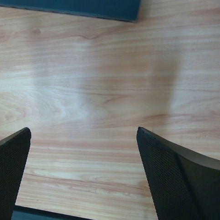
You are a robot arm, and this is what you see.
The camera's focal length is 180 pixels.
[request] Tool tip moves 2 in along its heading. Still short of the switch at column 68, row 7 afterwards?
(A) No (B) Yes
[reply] B
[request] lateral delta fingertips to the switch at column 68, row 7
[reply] Left: 1.3 cm
